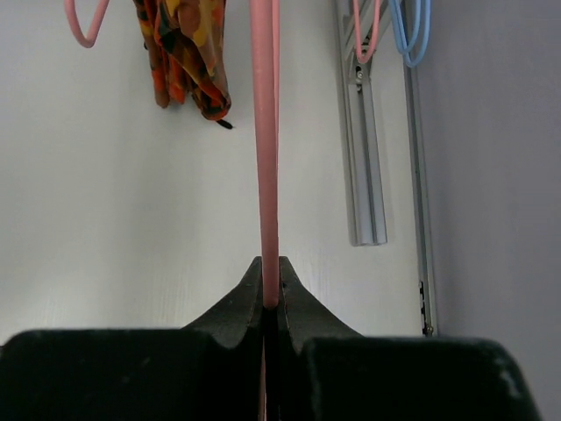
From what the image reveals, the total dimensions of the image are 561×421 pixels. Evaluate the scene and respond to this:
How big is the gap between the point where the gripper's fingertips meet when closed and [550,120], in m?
0.366

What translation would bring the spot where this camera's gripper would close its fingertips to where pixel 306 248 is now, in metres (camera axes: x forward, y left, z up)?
(0.359, -0.042, -0.032)

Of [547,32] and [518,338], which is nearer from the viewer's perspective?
[547,32]

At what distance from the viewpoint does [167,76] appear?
0.413m

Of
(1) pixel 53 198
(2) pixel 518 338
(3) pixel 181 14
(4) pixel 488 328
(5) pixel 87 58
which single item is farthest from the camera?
(5) pixel 87 58

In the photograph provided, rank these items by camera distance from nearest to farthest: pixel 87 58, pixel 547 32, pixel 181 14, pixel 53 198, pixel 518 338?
pixel 181 14, pixel 547 32, pixel 518 338, pixel 53 198, pixel 87 58

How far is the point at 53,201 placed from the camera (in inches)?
18.96

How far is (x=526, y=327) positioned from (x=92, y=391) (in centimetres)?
46.9

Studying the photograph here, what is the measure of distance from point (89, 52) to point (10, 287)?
365mm

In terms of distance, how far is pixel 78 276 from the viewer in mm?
466

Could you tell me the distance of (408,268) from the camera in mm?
520

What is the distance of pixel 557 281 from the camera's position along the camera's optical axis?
1.123 feet

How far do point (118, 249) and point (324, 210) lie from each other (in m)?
0.302

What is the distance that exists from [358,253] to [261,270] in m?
0.418

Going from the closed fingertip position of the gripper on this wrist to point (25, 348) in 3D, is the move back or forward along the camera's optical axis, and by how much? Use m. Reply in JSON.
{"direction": "back", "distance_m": 0.116}

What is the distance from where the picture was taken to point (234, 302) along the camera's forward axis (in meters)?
0.092

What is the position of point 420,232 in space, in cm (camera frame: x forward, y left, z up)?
(54.1, -22.1, -3.1)

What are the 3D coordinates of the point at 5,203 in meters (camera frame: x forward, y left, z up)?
(0.474, 0.384, 0.013)

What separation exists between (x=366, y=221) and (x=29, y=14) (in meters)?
0.610

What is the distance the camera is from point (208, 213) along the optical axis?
50.2cm

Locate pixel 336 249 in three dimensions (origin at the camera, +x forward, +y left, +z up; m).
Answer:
(0.513, -0.083, -0.054)

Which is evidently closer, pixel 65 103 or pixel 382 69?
pixel 65 103

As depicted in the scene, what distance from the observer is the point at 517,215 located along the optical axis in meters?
0.394

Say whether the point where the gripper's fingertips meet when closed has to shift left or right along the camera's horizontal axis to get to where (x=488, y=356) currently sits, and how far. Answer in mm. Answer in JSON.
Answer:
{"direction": "right", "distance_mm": 24}

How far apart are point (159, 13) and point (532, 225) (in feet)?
1.400

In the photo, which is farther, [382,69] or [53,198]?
[382,69]

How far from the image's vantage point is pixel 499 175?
42.2cm
